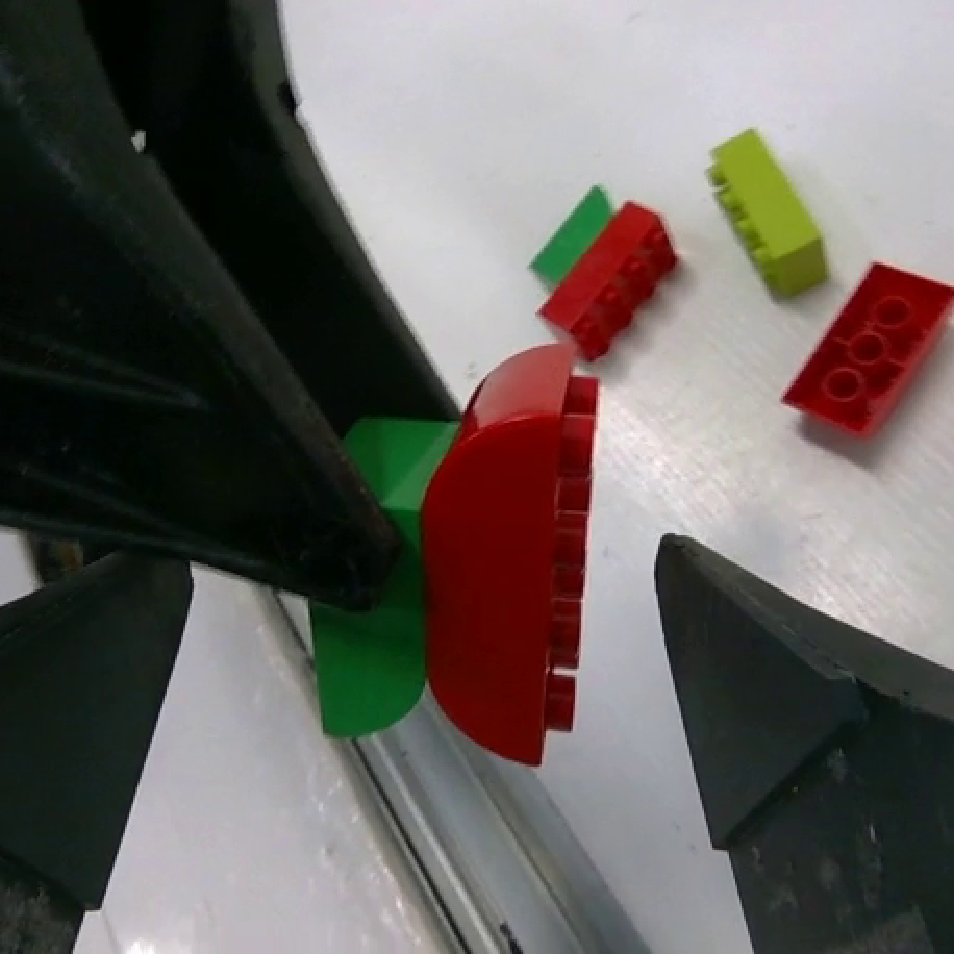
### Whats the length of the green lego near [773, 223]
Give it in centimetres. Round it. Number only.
7

